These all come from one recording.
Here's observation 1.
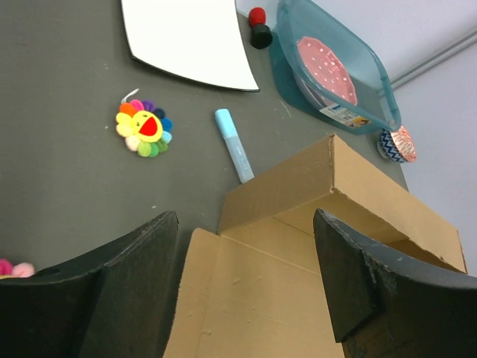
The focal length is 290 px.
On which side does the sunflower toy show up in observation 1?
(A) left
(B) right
(A) left
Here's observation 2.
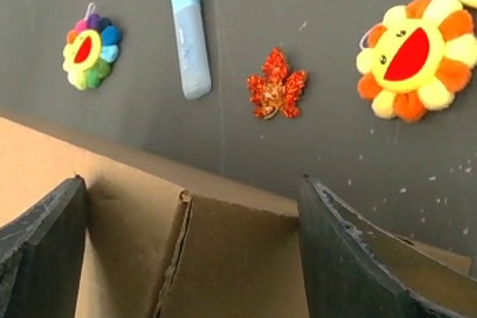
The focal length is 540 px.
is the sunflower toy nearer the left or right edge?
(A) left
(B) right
(B) right
